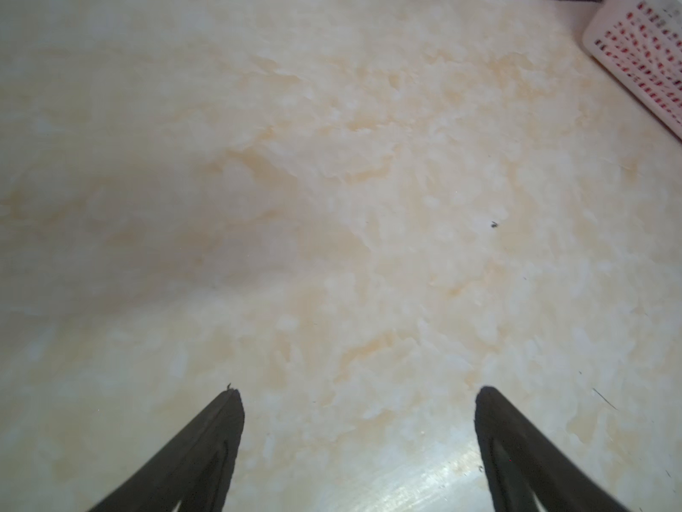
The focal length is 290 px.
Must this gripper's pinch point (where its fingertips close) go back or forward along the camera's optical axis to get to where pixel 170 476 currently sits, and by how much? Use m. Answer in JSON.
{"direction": "back", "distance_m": 0.031}

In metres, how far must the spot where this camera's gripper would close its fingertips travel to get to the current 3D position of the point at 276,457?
0.152

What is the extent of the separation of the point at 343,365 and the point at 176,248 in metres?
0.156

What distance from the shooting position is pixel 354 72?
301 millimetres

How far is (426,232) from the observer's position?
0.277 m

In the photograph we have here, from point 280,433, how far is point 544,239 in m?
0.316

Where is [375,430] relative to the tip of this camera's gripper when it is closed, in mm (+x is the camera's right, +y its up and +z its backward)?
(24, -80, -132)

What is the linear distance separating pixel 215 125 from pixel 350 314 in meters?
0.195

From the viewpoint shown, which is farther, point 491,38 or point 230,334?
point 491,38

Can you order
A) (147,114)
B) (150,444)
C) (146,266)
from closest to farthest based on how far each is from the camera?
(150,444), (146,266), (147,114)

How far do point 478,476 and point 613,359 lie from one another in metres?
0.193

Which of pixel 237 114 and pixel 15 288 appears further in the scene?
pixel 237 114

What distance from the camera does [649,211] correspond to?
352 mm

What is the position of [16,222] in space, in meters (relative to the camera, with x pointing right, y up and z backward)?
(-0.225, 0.022, -0.210)

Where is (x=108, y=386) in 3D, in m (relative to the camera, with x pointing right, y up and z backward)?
(-0.153, -0.081, -0.200)

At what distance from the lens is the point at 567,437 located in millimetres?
260

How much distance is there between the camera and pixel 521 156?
326mm

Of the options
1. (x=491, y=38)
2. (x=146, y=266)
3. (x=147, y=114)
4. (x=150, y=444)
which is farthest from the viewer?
(x=491, y=38)

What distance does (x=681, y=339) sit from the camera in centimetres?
31.6

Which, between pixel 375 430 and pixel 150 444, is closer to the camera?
pixel 150 444

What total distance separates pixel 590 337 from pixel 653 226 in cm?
19.1

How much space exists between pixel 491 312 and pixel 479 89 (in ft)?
0.820

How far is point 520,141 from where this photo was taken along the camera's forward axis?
1.085ft

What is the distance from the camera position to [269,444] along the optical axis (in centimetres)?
21.1

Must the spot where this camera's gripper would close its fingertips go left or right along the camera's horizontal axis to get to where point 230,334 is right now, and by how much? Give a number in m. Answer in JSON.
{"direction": "left", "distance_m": 0.087}

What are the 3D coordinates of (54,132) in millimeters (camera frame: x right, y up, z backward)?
(-219, 88, -227)

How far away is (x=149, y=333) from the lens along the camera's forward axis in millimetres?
211
